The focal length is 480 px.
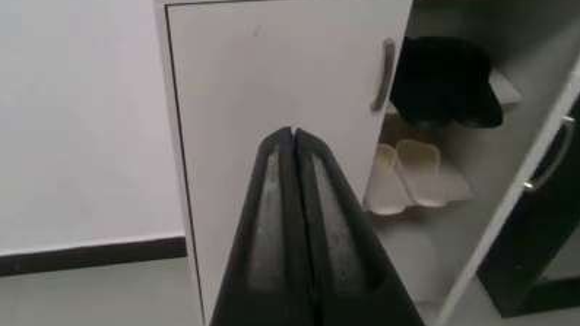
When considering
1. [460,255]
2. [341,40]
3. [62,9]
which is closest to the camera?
[341,40]

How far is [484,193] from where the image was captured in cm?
83.1

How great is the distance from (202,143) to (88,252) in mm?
652

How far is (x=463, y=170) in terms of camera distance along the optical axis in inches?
35.05

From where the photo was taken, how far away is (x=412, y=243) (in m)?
1.045

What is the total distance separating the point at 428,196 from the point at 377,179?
3.54 inches

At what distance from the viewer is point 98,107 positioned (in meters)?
0.804

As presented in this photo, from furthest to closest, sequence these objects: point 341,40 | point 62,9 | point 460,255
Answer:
point 460,255 > point 62,9 > point 341,40

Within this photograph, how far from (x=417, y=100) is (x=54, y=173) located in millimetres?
664

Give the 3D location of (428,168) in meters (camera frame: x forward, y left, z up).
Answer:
(0.892, -0.250, -0.010)

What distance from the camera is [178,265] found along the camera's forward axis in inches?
42.91

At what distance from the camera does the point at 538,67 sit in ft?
2.223

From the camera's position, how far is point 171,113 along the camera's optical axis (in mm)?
484

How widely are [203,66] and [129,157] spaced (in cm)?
49.0

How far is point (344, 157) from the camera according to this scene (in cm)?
60.6

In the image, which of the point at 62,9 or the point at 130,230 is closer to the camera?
the point at 62,9

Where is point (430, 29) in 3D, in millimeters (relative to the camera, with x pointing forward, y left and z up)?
(849, -241, 230)

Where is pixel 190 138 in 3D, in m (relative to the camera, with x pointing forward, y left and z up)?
(0.520, 0.109, 0.027)

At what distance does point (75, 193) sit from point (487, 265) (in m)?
0.895

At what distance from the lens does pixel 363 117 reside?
0.573m

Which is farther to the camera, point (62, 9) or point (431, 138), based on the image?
point (431, 138)

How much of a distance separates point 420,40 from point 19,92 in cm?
64.4

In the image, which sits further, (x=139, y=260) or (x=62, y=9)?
(x=139, y=260)
